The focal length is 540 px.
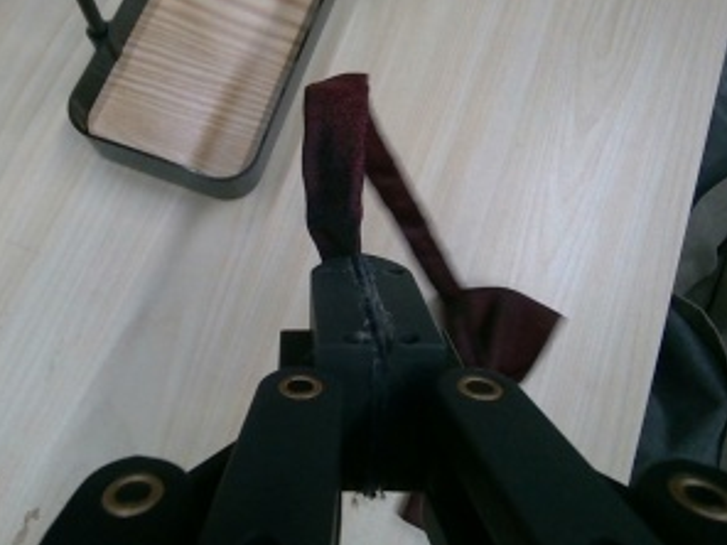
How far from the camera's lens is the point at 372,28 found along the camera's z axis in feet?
1.015

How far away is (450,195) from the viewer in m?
0.294

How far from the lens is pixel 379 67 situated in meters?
0.304

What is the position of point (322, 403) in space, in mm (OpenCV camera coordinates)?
(-5, 17, 70)

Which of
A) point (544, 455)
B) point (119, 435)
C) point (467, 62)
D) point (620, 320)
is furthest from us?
point (467, 62)

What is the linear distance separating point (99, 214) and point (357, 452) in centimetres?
23.4

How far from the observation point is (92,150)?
271 mm

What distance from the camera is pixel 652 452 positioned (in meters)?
0.332

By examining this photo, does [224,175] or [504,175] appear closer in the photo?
[224,175]

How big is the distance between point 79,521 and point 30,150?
0.910 ft

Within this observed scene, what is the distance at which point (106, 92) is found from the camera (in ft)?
0.879

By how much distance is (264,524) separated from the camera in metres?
0.051

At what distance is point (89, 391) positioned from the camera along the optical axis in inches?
9.70

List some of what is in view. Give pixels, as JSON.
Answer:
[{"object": "strap", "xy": [337, 170]}]

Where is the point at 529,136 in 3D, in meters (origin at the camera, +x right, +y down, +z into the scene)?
(0.092, -0.076, 0.307)

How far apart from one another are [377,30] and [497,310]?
17.3cm

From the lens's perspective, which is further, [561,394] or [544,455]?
[561,394]

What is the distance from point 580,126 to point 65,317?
297mm
